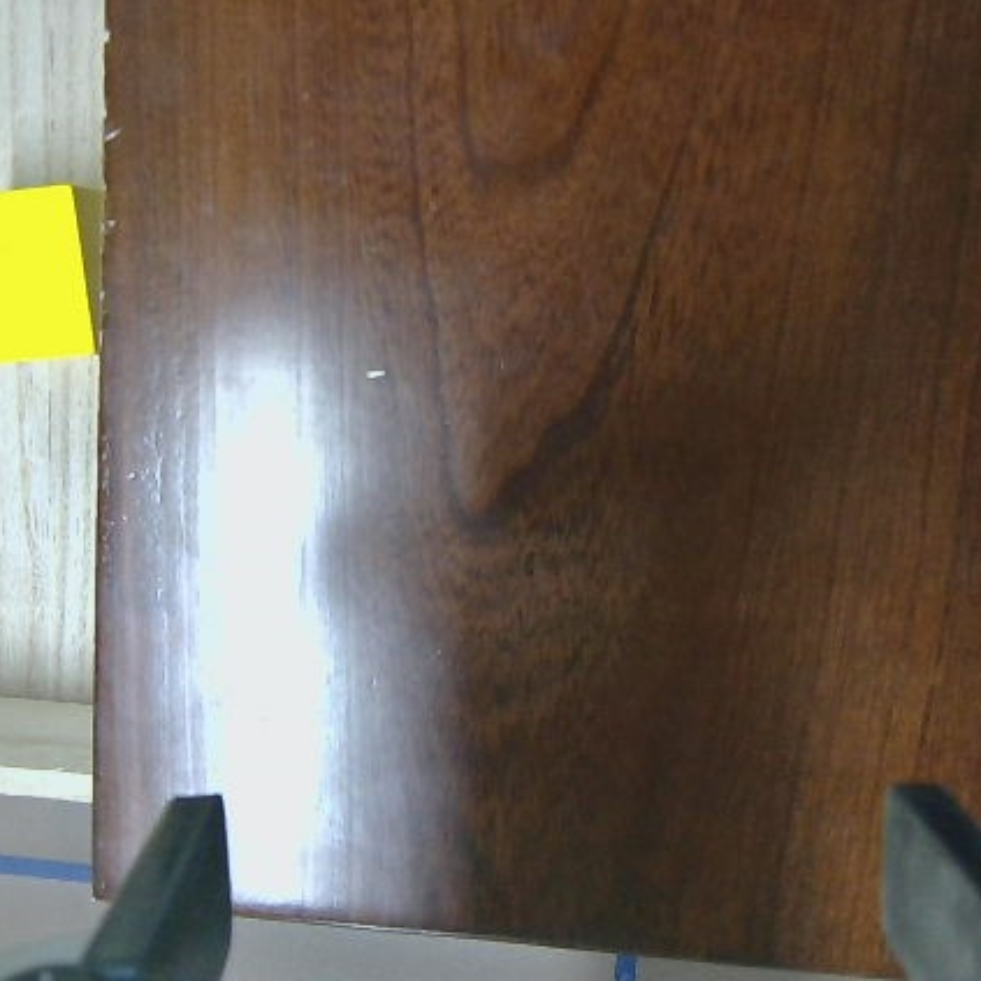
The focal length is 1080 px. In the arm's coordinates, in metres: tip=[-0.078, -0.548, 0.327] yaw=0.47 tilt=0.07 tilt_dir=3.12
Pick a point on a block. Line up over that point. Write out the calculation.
Block: pixel (8, 274)
Where the gripper would land: (543, 610)
Error right in the picture ≈ -0.156 m
Error up in the picture ≈ 0.093 m
Picture right, in the arm's axes = (cos(yaw), sin(yaw)) = (cos(0.47), sin(0.47)) = (0.892, 0.453)
Picture up, in the arm's axes = (-sin(yaw), cos(yaw)) = (-0.453, 0.892)
Move = error right × picture right + error up × picture up = -0.156 × (0.892, 0.453) + 0.093 × (-0.453, 0.892) = (-0.181, 0.012) m
Target = tip + move = (-0.078, -0.548) + (-0.181, 0.012) = (-0.259, -0.536) m
Distance to move = √((-0.181)² + 0.012²) = 0.181 m
Already lined up (within 0.02 m)? 0.181 ≥ 0.02, so no
